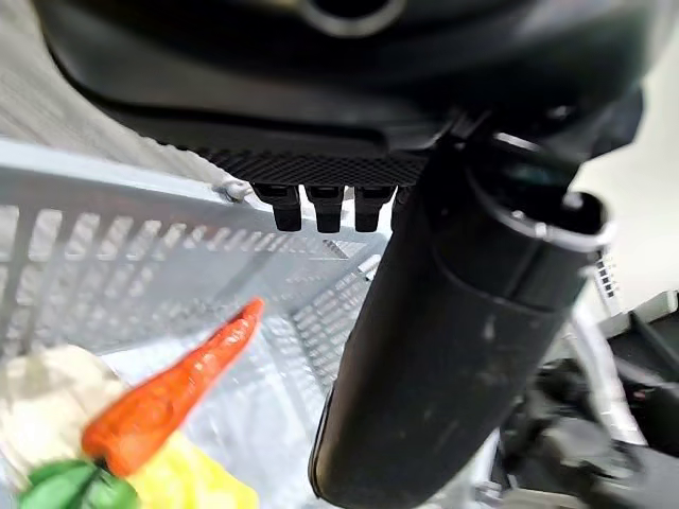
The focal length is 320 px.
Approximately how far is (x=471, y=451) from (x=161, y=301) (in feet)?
0.842

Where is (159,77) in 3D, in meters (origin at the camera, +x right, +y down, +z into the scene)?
(-0.030, -0.029, 0.048)

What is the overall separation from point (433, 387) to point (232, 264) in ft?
0.732

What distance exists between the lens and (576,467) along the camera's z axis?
14.1 cm

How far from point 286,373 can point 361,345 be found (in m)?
0.355

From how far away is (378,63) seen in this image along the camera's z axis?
0.149 feet

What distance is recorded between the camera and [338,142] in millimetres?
58

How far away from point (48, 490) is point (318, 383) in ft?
0.992

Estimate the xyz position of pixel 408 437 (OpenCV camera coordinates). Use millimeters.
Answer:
(13, 43, 83)

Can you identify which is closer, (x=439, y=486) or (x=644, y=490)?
(x=439, y=486)

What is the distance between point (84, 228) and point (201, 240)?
0.202ft

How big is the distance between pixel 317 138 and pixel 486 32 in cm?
2.9

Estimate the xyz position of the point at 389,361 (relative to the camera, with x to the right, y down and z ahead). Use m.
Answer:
(0.008, 0.021, 0.074)

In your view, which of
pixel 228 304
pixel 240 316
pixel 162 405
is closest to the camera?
pixel 162 405

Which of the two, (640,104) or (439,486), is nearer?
(640,104)

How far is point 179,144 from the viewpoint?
0.063 meters

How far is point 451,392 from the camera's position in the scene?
7.1 cm

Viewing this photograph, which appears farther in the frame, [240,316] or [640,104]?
[240,316]

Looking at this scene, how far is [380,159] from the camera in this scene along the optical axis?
2.65 inches

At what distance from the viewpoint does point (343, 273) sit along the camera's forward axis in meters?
0.388

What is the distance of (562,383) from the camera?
0.181 meters

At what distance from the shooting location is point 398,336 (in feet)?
0.230

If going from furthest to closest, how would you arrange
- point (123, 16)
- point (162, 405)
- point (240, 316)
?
point (240, 316) > point (162, 405) > point (123, 16)
